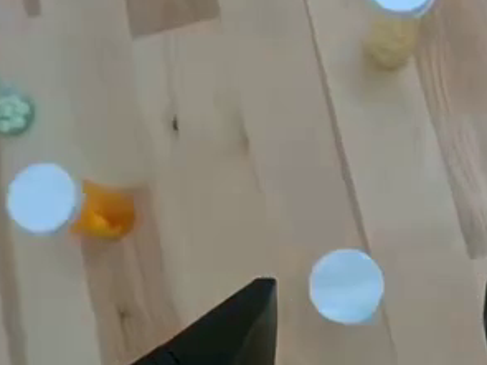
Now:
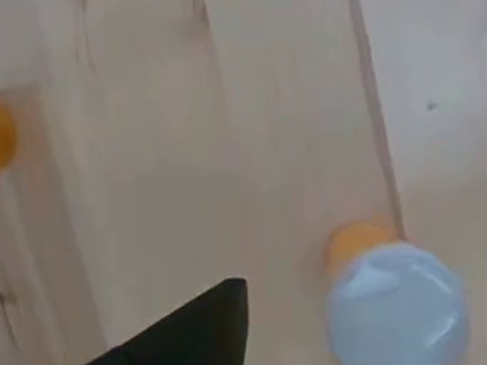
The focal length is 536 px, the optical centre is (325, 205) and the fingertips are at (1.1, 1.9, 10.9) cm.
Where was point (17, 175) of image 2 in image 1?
[135, 239]
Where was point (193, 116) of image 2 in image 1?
[240, 200]
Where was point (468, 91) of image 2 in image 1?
[408, 175]
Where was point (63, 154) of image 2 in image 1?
[162, 225]
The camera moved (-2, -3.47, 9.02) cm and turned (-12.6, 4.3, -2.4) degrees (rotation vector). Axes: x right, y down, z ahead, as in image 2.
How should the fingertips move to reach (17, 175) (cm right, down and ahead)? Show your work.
Match in image 1: (135, 239)
Lens distortion: small
With the camera's turn undone = (135, 239) rotated by (12.6, -4.3, 2.4) degrees = (87, 110)
Shift in x = 87 − 17 = 70 px
Pixels from centre = 87 − 325 = -238 px
Depth = (focal length × move right − pixels from centre × move ahead) / shift = (536 × (-2) − (-238) × 9.02) / 70 = (-1072 − (-2146.76)) / 70 = 1074.76 / 70 = 15.4 cm
Right of the camera ≈ -9.0 cm
Down from the camera ≈ -0.8 cm
From the fingertips = (right, down, depth) − fingertips = (-9.0, -0.8, 15.4) − (1.1, 1.9, 10.9) = (-10.1, -2.7, 4.5) cm
Would the fingertips close on that exact spot? no
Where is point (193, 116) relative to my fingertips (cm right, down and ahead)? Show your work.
Match in image 1: (240, 200)
Lens distortion: small
With the camera's turn undone = (240, 200) rotated by (12.6, -4.3, 2.4) degrees = (198, 74)
Shift in y = 74 − 116 = -42 px
Pixels from centre = 74 − 205 = -131 px
Depth = (focal length × move down − pixels from centre × move ahead) / shift = (536 × (-3.47) − (-131) × 9.02) / (-42) = (-1859.92 − (-1181.62)) / (-42) = -678.3 / (-42) = 16.1 cm
Right of the camera = (x − centre x) × depth / focal length = (193 − 325) × 16.1 / 536 = -4.0 cm
Down from the camera = (y − centre y) × depth / focal length = (116 − 205) × 16.1 / 536 = -2.7 cm
From the fingertips = (right, down, depth) − fingertips = (-4.0, -2.7, 16.1) − (1.1, 1.9, 10.9) = (-5.1, -4.6, 5.2) cm
Would the fingertips close on that exact spot? no
